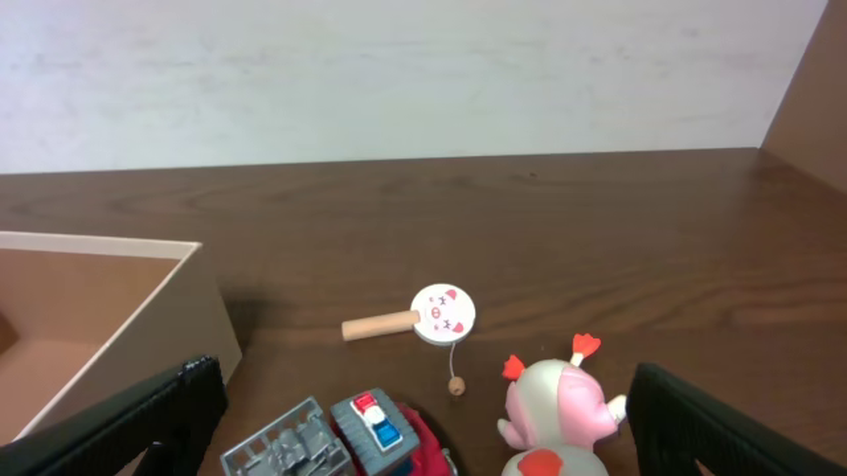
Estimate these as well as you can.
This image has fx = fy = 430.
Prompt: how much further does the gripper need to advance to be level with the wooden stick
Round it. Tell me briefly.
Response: About 8 inches along the axis.

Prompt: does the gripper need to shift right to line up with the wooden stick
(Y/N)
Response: N

